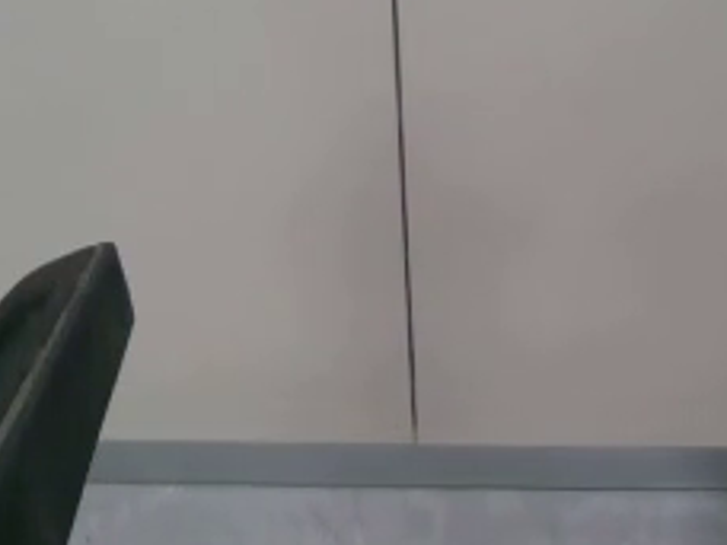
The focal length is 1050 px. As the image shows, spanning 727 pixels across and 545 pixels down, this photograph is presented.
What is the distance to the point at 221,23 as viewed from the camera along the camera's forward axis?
65.4 cm

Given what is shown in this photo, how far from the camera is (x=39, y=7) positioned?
2.162 feet

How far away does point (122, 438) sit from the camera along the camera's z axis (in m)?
0.879

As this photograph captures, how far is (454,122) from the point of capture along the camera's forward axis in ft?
2.230

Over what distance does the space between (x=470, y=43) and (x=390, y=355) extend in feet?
0.875

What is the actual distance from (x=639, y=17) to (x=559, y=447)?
1.440 feet

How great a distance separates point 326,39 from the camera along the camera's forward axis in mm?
654

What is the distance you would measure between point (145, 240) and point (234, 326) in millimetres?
97

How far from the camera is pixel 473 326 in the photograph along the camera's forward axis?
0.784 metres

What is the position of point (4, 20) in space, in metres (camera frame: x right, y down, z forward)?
(-0.220, -0.155, 0.665)

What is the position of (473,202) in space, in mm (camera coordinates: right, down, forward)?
(77, -48, 716)

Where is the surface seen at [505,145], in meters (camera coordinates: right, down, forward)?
(0.095, -0.084, 0.686)

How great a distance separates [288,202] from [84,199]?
14.2 cm

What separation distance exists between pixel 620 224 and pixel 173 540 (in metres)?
0.497

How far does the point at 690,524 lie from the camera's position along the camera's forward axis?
907 millimetres

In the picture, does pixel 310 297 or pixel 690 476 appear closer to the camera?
pixel 310 297

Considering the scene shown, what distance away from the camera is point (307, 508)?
37.81 inches

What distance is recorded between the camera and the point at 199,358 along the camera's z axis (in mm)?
823

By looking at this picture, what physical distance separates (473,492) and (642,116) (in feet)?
1.420
